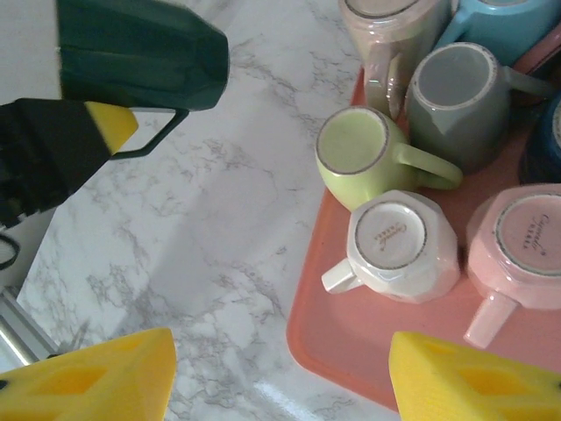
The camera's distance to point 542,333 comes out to twenty-six centimetres.
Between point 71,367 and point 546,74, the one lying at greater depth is point 546,74.
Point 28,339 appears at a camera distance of fifty-seven centimetres.
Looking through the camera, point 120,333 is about forty-seven centimetres away.
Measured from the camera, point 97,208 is fifty-six centimetres away.
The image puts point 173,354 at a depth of nine centimetres.
